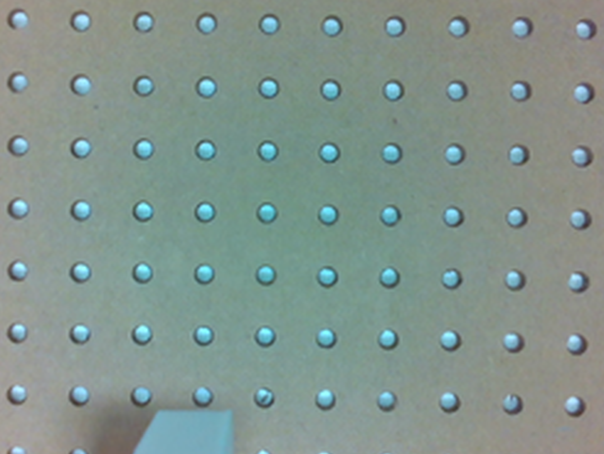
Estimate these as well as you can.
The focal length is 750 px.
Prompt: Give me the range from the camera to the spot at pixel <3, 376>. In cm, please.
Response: around 29.8cm

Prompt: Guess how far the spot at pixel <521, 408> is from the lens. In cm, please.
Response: around 30.1cm

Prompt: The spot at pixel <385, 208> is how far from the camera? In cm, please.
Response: around 30.3cm

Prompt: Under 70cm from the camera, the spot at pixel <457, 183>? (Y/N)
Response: Y

